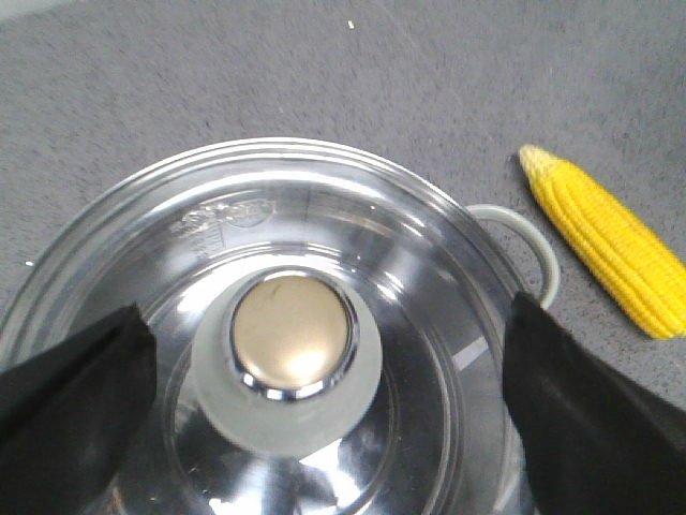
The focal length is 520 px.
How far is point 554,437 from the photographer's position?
86mm

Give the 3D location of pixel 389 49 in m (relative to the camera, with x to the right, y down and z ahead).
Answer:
(0.045, -0.181, 0.519)

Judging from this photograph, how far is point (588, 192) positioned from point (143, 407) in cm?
38.5

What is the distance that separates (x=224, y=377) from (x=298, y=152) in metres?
0.14

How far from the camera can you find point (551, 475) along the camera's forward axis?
0.09 metres

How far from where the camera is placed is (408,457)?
0.26 metres

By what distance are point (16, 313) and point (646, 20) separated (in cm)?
64.8

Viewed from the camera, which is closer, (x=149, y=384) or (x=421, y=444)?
(x=149, y=384)

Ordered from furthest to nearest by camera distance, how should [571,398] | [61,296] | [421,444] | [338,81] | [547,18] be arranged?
[547,18], [338,81], [421,444], [61,296], [571,398]

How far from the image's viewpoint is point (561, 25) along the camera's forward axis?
1.846 feet

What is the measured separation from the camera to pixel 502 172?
460 millimetres

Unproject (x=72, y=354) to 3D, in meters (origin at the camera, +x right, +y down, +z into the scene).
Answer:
(-0.042, 0.019, 0.082)

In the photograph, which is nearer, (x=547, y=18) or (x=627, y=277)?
(x=627, y=277)

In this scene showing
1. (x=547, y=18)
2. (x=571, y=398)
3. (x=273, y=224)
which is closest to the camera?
(x=571, y=398)

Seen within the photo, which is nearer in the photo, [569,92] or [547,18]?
[569,92]

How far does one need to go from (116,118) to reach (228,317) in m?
0.34

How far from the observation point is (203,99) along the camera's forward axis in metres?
0.46

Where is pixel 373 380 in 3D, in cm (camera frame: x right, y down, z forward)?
(1.1, 5.3, 18.9)

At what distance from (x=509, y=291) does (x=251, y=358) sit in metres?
0.14

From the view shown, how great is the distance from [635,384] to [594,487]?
1.6cm

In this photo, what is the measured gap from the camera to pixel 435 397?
0.26m

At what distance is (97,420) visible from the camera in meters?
0.09

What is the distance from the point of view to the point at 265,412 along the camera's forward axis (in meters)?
0.17
